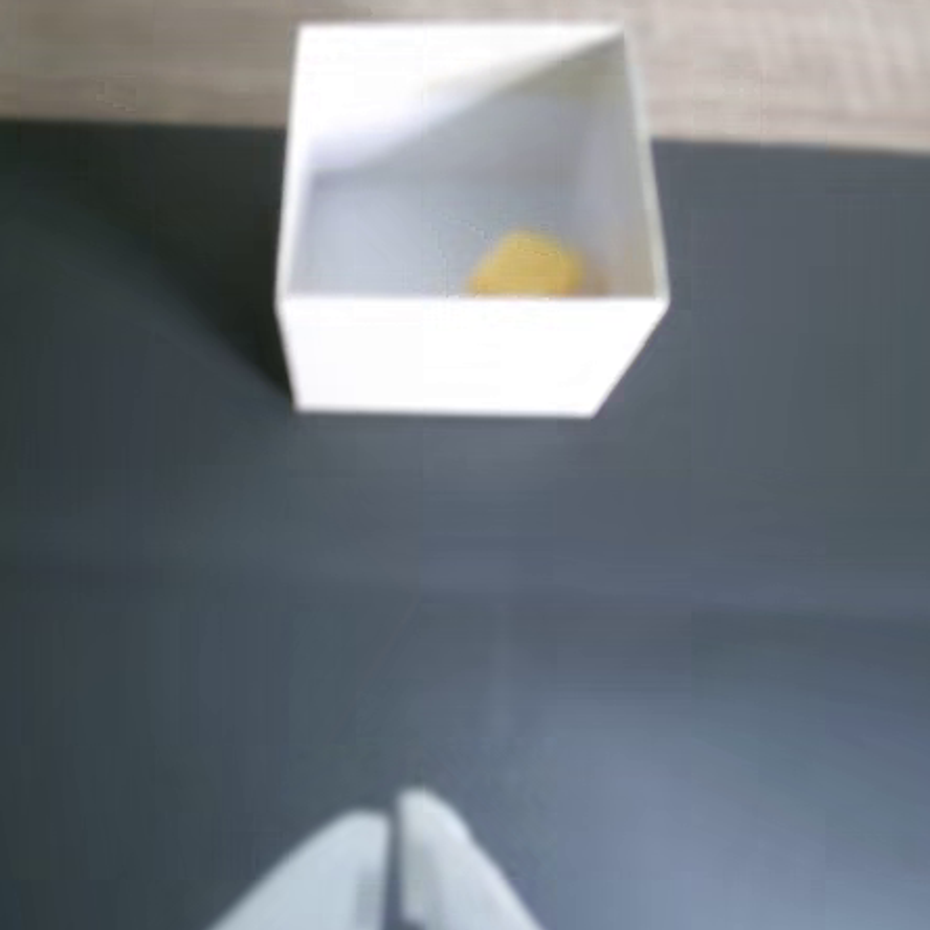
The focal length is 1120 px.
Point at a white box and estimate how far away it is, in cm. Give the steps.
Pixel: (466, 350)
Endpoints: (472, 24), (472, 413)
Apparent span = 413 - 24 = 389 px
Real span ~ 19.3 cm
Distance = focal length * real span / apparent span = 1120 * 19.3 / 389 = 55.6 cm
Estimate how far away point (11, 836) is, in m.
0.468
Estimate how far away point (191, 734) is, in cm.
49.4
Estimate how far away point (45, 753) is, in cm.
48.6
